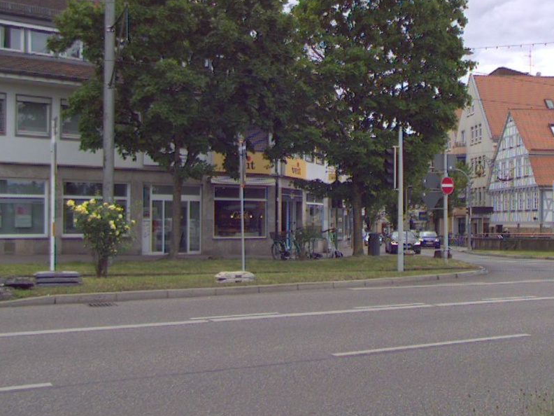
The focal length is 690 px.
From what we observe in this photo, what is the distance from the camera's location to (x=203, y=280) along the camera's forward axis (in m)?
13.6

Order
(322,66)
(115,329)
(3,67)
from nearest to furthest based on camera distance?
(115,329)
(322,66)
(3,67)

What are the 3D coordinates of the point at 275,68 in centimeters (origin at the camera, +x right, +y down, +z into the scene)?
(-5, -465, 2383)

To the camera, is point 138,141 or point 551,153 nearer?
point 138,141

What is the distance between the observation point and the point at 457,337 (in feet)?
26.8

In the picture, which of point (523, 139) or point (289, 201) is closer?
point (289, 201)

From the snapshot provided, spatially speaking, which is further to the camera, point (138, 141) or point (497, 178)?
point (497, 178)

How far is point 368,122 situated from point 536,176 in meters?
34.4

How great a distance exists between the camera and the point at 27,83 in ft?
85.3

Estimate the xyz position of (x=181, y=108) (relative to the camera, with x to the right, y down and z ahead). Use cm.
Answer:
(-290, -290, 2105)

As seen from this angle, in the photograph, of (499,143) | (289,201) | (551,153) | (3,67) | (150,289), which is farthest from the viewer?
(499,143)

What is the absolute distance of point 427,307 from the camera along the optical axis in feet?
36.1

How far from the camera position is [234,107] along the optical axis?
21.8m

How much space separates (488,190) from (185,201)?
4451 cm

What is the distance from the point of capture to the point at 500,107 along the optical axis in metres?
71.8

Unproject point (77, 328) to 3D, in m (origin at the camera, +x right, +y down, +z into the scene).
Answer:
(-2.54, 1.47, 8.81)

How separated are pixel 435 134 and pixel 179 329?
18453mm

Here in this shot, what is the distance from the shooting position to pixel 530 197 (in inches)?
2250

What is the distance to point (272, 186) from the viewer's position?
32.2 m

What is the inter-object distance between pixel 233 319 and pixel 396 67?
67.5 ft

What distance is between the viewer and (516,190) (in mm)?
60118

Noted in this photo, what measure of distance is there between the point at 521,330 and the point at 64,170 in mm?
21507

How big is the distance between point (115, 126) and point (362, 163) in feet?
29.1
